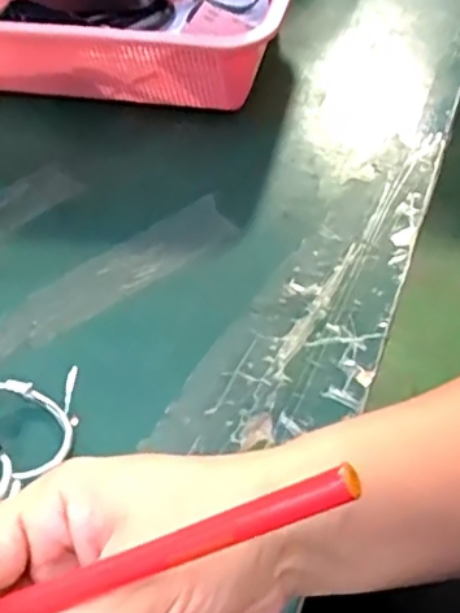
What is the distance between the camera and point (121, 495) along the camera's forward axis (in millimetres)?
231

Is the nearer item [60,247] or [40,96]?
[60,247]

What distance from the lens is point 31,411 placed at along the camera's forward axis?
0.400 m

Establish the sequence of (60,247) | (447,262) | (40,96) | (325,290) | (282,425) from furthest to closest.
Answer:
(447,262)
(40,96)
(60,247)
(325,290)
(282,425)

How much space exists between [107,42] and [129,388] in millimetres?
260

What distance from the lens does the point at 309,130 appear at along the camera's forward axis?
21.15 inches

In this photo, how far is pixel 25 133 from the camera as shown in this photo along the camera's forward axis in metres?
0.559

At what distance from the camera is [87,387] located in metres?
0.408

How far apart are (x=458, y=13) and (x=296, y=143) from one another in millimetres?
215

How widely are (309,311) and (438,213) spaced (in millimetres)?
1102

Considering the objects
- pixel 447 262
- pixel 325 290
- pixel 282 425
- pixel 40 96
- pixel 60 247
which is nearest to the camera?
pixel 282 425

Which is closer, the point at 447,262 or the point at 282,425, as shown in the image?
the point at 282,425

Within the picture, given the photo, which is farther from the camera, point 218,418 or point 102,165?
point 102,165

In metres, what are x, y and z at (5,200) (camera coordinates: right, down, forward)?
(-0.158, -0.075, 0.511)

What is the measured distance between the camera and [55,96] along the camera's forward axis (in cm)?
58.2

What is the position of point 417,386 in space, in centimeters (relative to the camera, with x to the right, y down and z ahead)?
(34.3, 14.5, 133.8)

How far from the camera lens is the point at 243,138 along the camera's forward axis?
548mm

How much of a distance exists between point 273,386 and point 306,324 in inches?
1.86

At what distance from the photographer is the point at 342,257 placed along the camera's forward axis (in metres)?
0.454

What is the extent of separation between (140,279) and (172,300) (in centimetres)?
2.7

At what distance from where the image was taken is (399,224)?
1.538ft

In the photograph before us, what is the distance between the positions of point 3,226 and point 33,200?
0.029 meters

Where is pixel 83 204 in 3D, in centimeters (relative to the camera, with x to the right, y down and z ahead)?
(-10.2, -7.2, 50.7)
